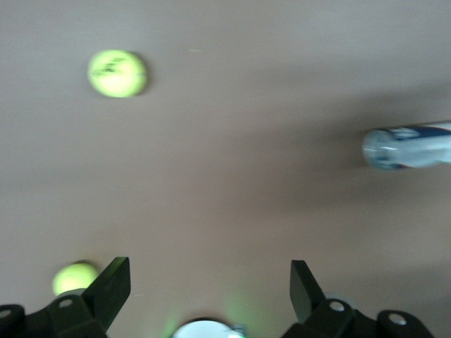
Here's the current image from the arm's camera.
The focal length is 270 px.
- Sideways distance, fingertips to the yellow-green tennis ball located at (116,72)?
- That's 14.7 cm to the left.
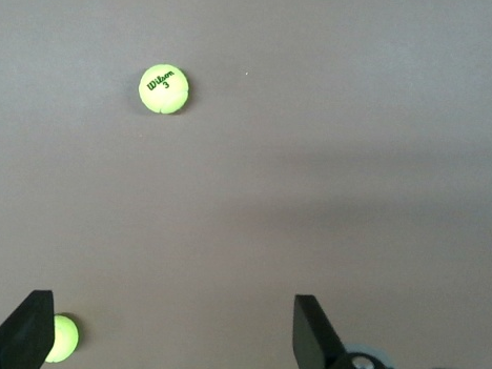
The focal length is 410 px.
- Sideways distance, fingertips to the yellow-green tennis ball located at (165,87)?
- That's 3.7 cm to the left.
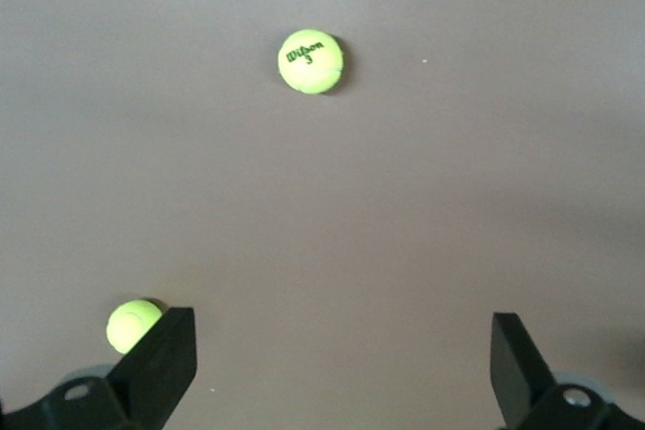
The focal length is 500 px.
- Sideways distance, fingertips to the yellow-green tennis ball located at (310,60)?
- That's 5.8 cm to the left.
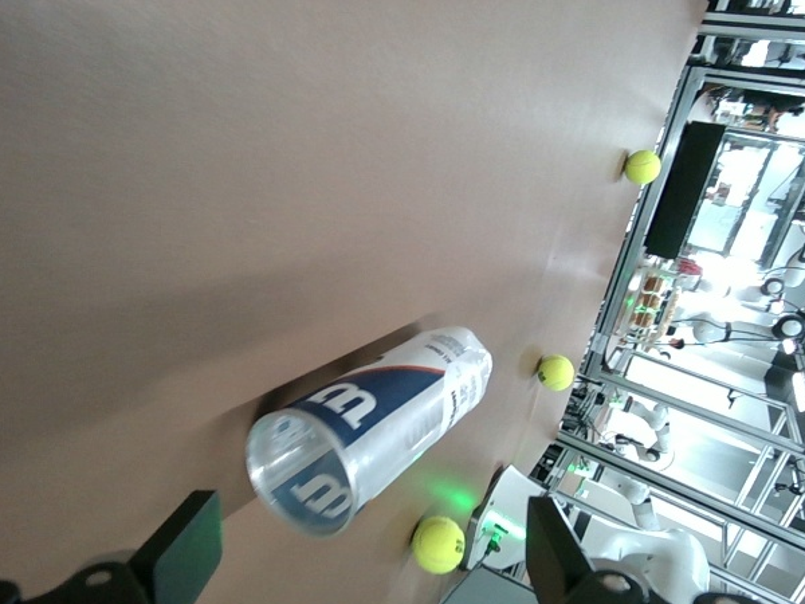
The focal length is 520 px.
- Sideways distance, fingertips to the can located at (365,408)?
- That's 1.4 cm to the left.
